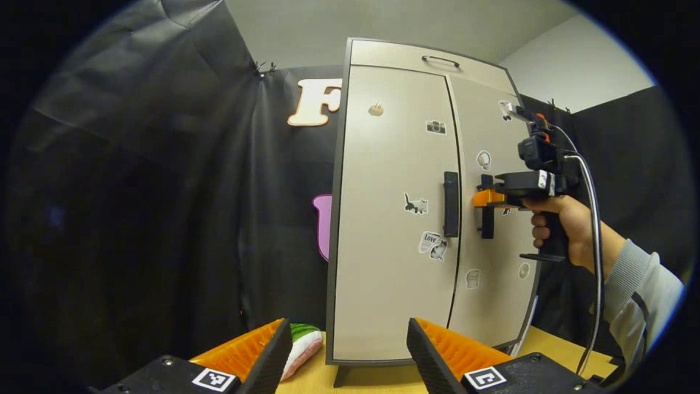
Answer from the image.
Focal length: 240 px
Looking at this photo, would you say pixel (x=299, y=63) is nearer to the camera than pixel (x=430, y=54)? Yes or no?
no
At what distance from the camera does the shoe cabinet at (x=421, y=209) appear? Use a full sentence.
By my estimate, the shoe cabinet at (x=421, y=209) is 45.1 cm from the camera.
How much distance separates the camera from pixel (x=516, y=316)? Use a full sentence.
Looking through the camera, pixel (x=516, y=316) is about 42.3 cm away.
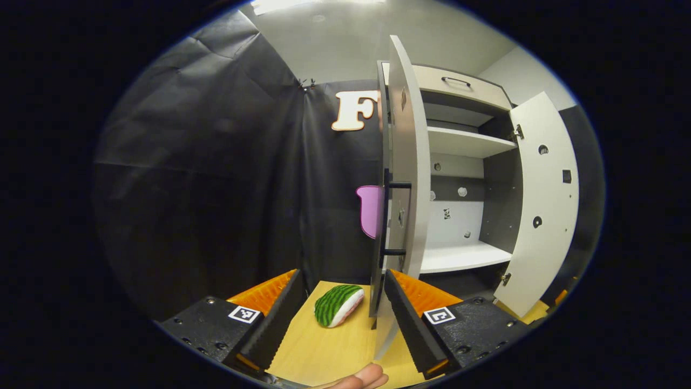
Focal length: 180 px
Looking at this photo, would you say the small soft-looking toy at (x=337, y=305) is nearer to the camera than pixel (x=279, y=142)? Yes or no?
yes
At what distance from the camera does pixel (x=234, y=99) appear? Use a full sentence.
By my estimate, pixel (x=234, y=99) is 35.8 cm from the camera.
How much distance separates the camera from pixel (x=410, y=290)? Use a full sentence.
Looking through the camera, pixel (x=410, y=290) is about 10.4 cm away.
